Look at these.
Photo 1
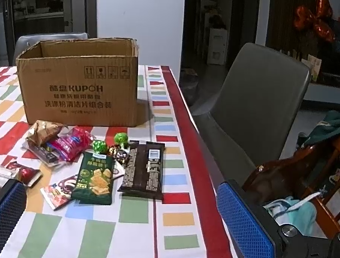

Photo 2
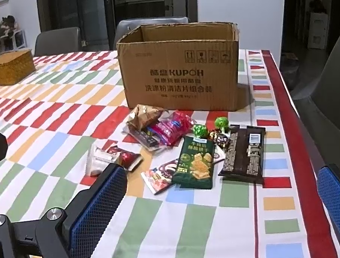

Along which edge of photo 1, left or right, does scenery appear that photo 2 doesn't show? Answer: right
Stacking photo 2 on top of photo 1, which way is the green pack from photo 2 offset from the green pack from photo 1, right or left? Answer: right
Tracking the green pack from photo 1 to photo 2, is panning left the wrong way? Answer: yes
